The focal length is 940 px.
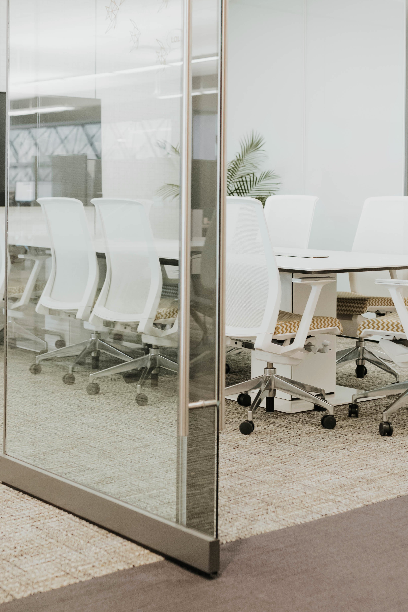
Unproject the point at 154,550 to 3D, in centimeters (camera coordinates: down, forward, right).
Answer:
(74, 296, -15)

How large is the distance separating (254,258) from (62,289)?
4.28 feet

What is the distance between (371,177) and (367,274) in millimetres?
865

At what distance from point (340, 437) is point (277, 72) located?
4.59 metres

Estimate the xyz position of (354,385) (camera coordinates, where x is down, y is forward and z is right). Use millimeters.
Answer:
(474, 5708, 907)

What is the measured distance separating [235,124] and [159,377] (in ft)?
19.9

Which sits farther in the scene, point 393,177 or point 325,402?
point 393,177

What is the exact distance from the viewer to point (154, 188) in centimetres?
292

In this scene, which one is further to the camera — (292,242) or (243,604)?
(292,242)

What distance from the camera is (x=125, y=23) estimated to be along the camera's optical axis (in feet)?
9.76

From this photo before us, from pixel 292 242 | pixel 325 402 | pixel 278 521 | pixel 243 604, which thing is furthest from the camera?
pixel 292 242

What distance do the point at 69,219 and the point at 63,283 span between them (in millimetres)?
230

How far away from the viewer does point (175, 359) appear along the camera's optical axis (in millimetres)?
2837

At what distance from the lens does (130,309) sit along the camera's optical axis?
311 centimetres

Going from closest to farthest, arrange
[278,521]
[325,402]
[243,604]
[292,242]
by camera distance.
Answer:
1. [243,604]
2. [278,521]
3. [325,402]
4. [292,242]

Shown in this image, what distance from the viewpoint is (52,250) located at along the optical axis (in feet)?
11.1

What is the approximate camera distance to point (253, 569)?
2827 mm

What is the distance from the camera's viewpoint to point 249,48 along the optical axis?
8388 millimetres

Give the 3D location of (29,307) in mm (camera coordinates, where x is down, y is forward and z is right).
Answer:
(2, 3546, -648)

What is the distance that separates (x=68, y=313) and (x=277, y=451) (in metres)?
1.31

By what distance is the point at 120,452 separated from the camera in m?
3.11

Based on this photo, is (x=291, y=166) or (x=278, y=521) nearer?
(x=278, y=521)

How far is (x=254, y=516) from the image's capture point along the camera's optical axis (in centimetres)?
329
